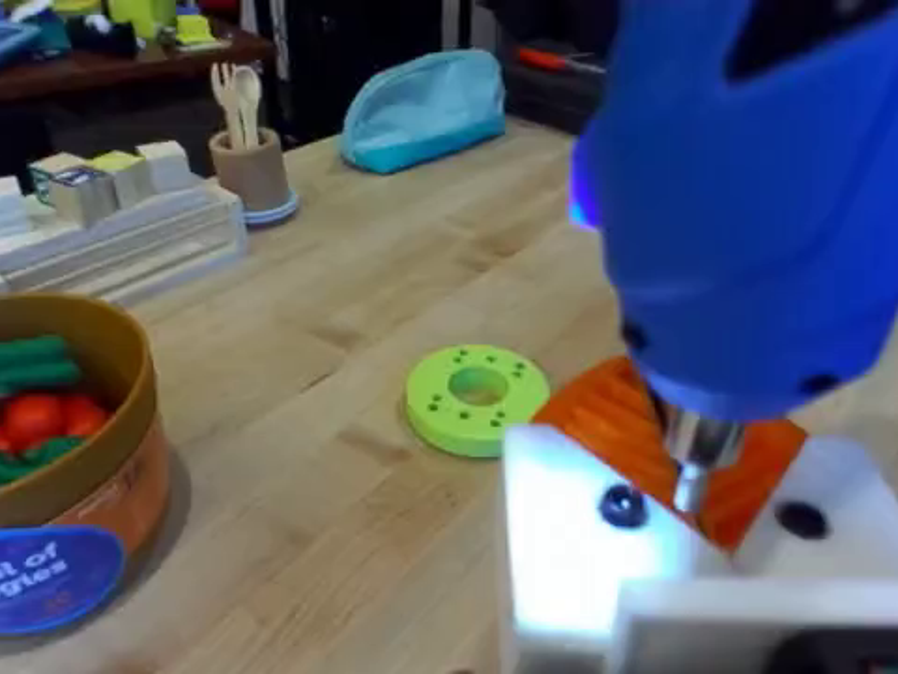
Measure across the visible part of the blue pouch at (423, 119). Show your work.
Physical size ≈ 9.8 cm
Edges: (405, 64), (436, 156)
Apparent size = √((436 − 405)² + (156 − 64)²) = 97 px
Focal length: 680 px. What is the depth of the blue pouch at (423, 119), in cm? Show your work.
Depth = focal length × physical size ÷ apparent size = 680 × 9.8 ÷ 97 = 68.7 cm
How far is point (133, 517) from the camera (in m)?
0.29
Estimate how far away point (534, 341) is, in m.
0.49
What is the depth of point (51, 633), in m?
0.29
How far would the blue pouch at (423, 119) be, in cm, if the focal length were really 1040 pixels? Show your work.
Depth = focal length × physical size ÷ apparent size = 1040 × 9.8 ÷ 97 = 105.1 cm
